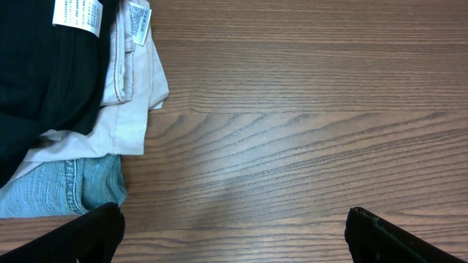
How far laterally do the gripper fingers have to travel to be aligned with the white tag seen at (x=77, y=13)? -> 111 mm left
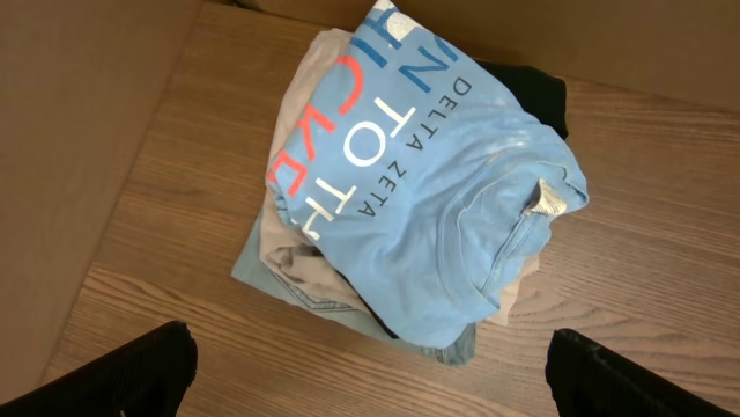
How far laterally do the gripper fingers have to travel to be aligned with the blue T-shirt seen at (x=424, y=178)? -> 45 mm right
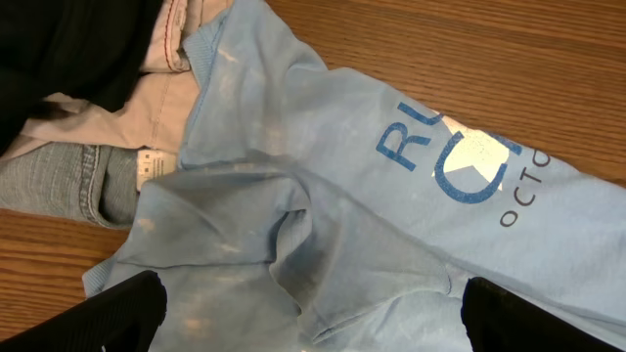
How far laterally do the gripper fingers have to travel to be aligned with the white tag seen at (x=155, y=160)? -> 98 mm left
